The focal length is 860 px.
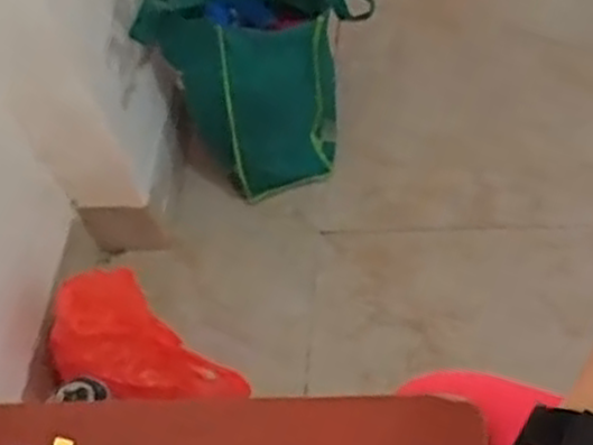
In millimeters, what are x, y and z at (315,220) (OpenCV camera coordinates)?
(33, -2, 1383)

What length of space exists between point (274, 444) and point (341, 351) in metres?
0.639

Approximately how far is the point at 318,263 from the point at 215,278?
18.3cm

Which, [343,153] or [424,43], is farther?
[424,43]

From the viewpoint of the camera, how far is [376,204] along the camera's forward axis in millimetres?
1376

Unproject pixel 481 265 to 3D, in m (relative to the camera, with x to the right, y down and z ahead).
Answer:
(0.282, 0.064, 1.282)

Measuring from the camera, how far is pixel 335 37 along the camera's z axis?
5.700 ft

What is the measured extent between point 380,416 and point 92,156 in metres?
0.793

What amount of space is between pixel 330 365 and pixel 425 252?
249 millimetres

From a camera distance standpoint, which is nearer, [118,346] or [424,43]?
[118,346]

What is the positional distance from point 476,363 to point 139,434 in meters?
0.721

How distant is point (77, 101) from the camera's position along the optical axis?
117.7cm

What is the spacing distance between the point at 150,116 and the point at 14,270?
0.981 feet

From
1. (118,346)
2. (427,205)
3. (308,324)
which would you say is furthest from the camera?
(427,205)

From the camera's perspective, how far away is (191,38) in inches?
49.63

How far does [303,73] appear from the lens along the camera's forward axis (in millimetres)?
1308

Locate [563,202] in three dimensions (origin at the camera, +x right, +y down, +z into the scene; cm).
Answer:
(40.8, -3.2, 128.2)

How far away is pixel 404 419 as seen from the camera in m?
0.551

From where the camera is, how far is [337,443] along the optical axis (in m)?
0.551

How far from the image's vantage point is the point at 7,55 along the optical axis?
43.92 inches

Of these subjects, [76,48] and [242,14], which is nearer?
[76,48]

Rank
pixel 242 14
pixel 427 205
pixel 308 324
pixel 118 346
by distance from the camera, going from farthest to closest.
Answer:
pixel 242 14, pixel 427 205, pixel 308 324, pixel 118 346

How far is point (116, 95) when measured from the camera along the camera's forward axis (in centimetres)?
125.3
